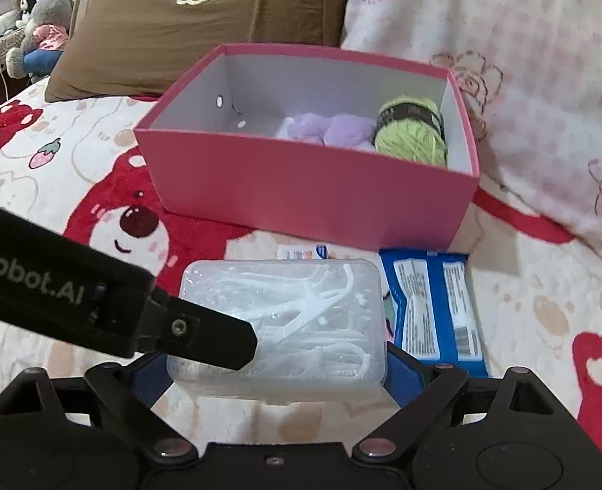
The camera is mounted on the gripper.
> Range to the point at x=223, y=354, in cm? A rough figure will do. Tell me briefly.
The point at x=223, y=354 lies at roughly 10 cm from the camera.
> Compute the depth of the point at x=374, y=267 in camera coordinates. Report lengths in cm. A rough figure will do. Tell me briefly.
Along the camera's viewing axis, the point at x=374, y=267 is 13 cm out.
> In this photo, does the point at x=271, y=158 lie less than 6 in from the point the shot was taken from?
Nope
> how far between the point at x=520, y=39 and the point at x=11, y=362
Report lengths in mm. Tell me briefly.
distance from the point at x=520, y=39 to the point at x=11, y=362 is roughly 616 mm
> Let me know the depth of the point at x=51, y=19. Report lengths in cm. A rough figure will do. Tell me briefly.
The point at x=51, y=19 appears at a camera distance of 77 cm.
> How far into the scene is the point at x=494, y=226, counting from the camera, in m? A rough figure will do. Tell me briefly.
The point at x=494, y=226 lies at roughly 0.33 m from the camera.
